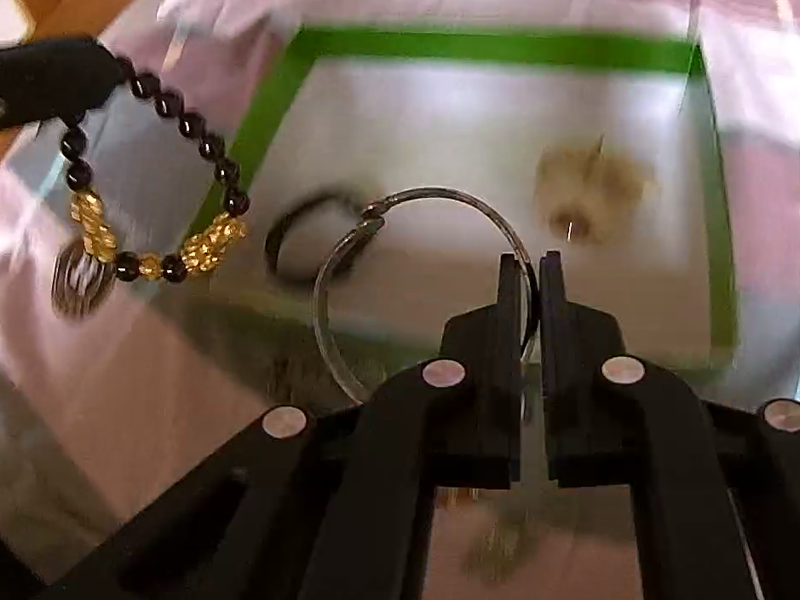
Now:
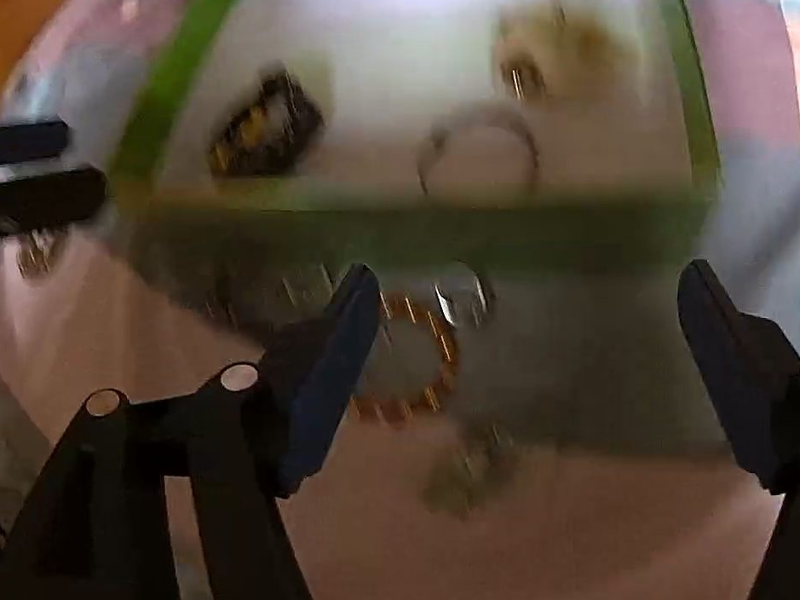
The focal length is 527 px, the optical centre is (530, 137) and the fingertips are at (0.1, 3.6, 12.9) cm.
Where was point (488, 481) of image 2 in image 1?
[517, 557]
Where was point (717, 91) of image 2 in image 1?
[738, 244]
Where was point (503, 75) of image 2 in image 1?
[546, 206]
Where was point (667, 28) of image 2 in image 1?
[702, 181]
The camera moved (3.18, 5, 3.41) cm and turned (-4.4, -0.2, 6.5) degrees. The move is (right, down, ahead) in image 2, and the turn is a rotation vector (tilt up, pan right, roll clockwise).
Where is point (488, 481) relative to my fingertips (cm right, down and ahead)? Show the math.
In image 1: (517, 557)
Lens distortion: too large to triangulate
Estimated depth ~ 17.1 cm
Right of the camera ~ -1.6 cm
Down from the camera ~ 13.3 cm
Offset = (right, down, depth) - fingertips = (-1.6, 13.3, 17.1) - (0.1, 3.6, 12.9) = (-1.7, 9.7, 4.2) cm
Between the fingers? no
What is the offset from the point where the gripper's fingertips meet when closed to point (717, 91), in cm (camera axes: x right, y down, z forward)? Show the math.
In image 1: (738, 244)
Lens distortion: too large to triangulate
Estimated depth ~ 26.9 cm
Right of the camera ~ 10.0 cm
Down from the camera ~ -2.5 cm
Offset = (right, down, depth) - fingertips = (10.0, -2.5, 26.9) - (0.1, 3.6, 12.9) = (9.9, -6.1, 14.0) cm
Between the fingers? no
